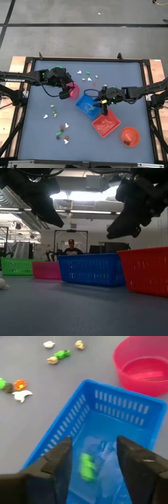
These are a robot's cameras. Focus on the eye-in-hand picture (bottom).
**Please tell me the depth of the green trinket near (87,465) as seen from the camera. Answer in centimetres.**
Around 19.8 cm.

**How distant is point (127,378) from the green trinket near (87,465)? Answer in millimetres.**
Around 140 mm.

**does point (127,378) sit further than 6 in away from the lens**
Yep.

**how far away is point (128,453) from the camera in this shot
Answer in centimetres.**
Around 8.5 cm.

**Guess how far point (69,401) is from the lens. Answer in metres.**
Around 0.200 m.

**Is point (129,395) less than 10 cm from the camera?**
Nope.

